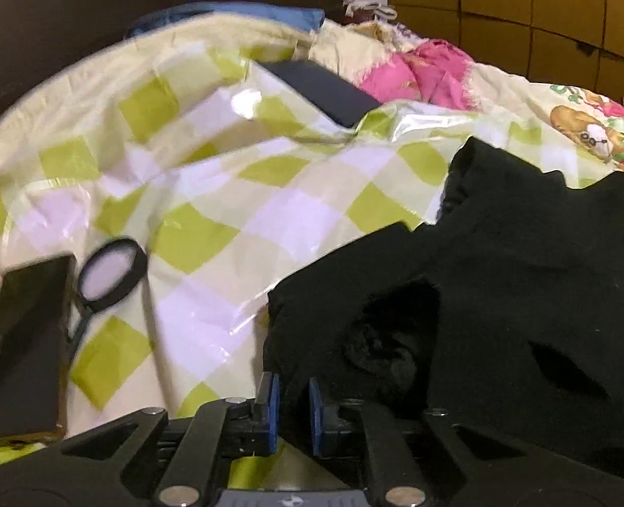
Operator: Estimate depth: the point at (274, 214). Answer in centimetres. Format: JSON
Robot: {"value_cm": 29}
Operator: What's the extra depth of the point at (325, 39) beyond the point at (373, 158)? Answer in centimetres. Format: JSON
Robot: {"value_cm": 36}
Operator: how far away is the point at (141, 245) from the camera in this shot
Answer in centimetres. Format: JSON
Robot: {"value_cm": 27}
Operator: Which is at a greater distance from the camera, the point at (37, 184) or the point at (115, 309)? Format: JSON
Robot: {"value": "point at (37, 184)"}
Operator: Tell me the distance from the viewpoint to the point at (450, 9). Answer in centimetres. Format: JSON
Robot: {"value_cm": 177}
